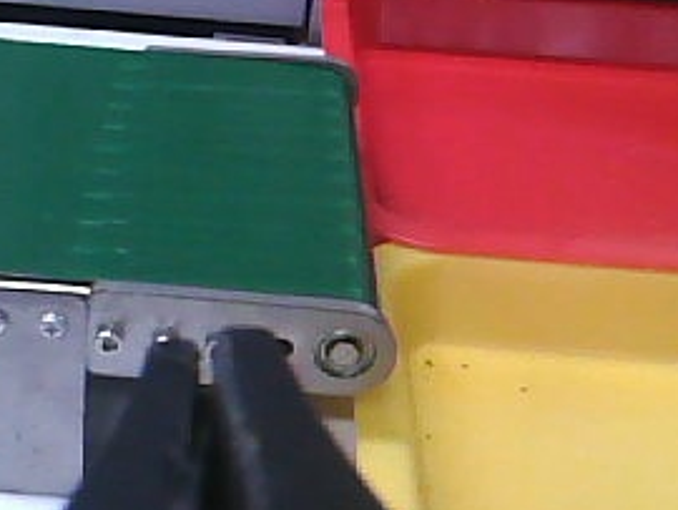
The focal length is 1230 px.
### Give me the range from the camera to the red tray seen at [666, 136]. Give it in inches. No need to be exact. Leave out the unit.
23

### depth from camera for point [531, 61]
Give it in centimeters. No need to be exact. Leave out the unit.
64

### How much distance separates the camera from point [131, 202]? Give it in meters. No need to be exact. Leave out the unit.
0.36

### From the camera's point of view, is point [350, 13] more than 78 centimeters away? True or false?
False.

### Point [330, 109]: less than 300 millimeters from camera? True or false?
False.

